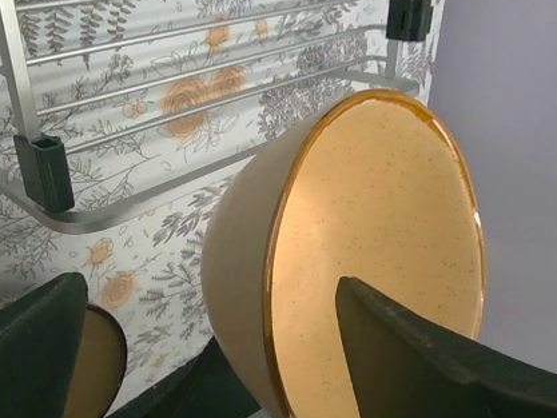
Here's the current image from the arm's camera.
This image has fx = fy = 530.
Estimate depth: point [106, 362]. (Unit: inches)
12.4
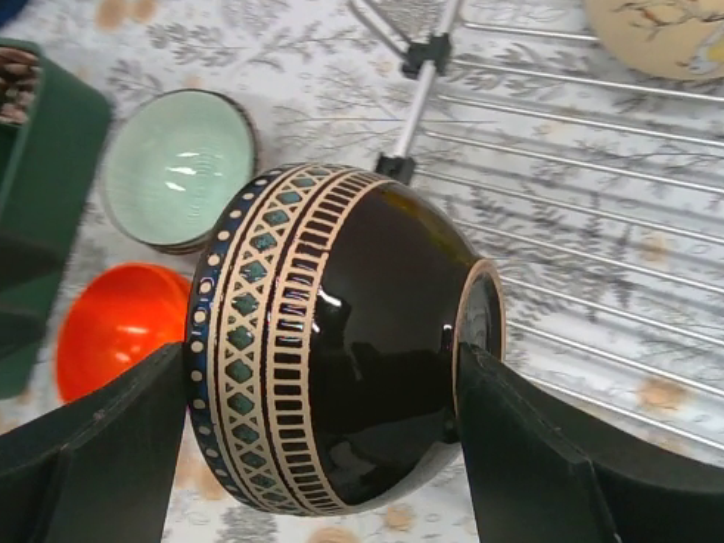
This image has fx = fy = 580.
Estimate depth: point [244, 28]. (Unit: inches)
18.6
